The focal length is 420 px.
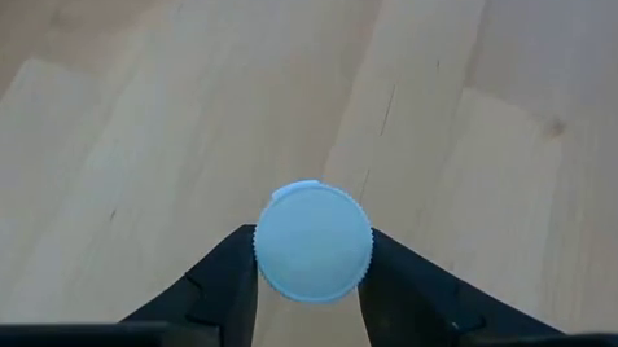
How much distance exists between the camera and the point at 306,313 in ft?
0.510

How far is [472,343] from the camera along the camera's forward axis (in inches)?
2.22

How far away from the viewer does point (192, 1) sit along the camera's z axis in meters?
0.193

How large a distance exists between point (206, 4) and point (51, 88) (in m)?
0.079

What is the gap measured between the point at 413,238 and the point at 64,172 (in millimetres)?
143

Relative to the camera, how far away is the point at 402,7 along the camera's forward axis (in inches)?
8.03

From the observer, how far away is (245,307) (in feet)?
0.259

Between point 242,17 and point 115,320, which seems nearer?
point 115,320

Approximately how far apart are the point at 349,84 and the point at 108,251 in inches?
4.79

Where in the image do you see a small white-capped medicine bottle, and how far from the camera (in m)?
(315, 244), 0.091 m

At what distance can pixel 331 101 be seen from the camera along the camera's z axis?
184 millimetres

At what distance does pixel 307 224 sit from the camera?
0.299 feet

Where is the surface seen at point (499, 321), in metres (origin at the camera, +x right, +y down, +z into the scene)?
(0.027, 0.021, 0.063)

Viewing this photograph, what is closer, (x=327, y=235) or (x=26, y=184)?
(x=327, y=235)

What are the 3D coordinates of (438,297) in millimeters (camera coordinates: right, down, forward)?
(21, 20, 69)

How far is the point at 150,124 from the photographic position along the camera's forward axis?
172 millimetres

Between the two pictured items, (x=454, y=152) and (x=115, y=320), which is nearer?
(x=115, y=320)
